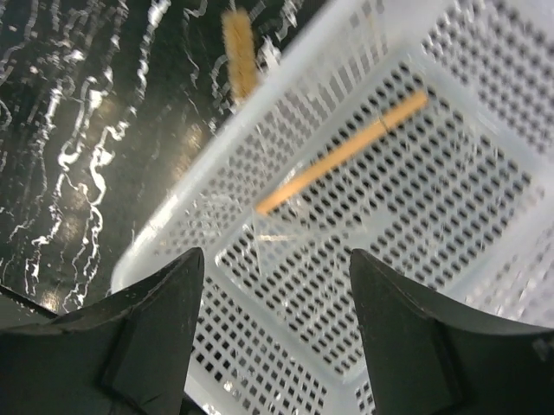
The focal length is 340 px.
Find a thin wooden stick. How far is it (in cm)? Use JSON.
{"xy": [414, 103], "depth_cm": 28.0}
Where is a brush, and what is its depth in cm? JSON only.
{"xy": [237, 28], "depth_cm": 30.4}
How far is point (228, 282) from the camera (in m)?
0.343
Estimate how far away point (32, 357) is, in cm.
4.8
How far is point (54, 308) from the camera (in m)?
0.398
